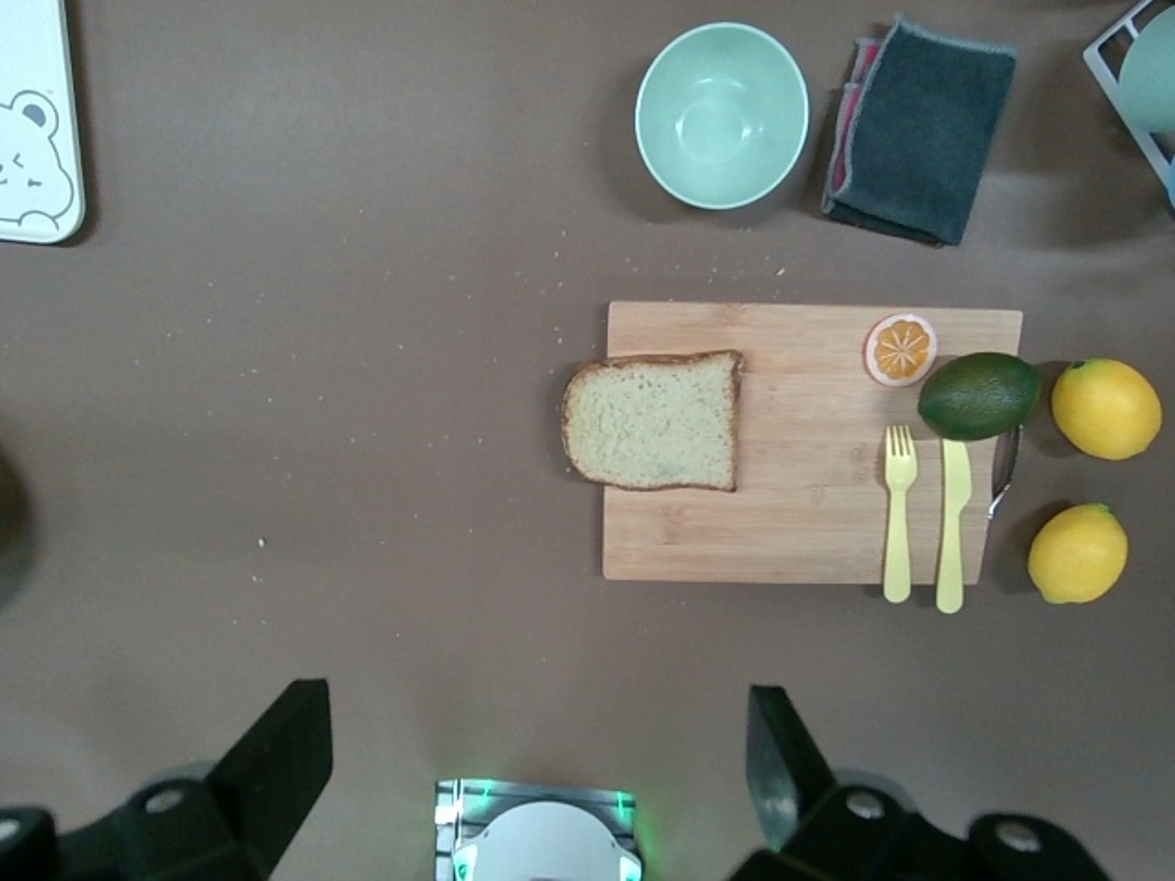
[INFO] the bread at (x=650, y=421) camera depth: 56.6 cm
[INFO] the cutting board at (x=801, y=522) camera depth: 60.5 cm
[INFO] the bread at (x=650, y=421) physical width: 13.9 cm
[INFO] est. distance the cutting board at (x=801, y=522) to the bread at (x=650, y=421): 16.1 cm
